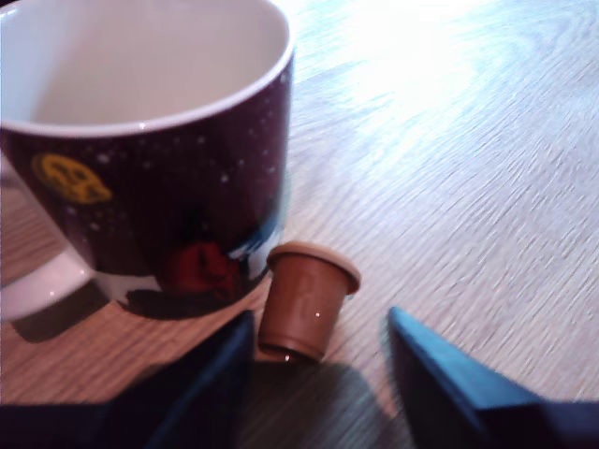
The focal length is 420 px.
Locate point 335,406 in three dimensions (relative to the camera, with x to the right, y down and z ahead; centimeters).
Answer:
(1.1, 5.3, 12.4)

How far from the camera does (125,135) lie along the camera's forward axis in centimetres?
7.8

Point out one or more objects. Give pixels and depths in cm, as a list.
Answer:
- starry mug (150, 167): 8.5 cm
- copper-brown capsule (307, 299): 10.9 cm
- desk (487, 187): 18.9 cm

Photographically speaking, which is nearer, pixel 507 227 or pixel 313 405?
pixel 313 405

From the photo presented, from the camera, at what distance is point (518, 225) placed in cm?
17.3

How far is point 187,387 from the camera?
8.6 centimetres

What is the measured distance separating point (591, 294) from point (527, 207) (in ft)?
0.146

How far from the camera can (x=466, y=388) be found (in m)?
0.083

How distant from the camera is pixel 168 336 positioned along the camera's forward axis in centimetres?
13.9

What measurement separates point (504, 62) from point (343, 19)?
0.122m

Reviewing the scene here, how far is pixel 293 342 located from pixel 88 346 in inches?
2.92

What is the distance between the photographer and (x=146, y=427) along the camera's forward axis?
68mm

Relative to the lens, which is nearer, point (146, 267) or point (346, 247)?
point (146, 267)

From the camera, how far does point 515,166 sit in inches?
7.86

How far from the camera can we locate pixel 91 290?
0.152m

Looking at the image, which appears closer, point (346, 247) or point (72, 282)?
point (72, 282)

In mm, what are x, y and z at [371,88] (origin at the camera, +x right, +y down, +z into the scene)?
(43, -80, 250)

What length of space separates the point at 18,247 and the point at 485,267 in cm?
17.8
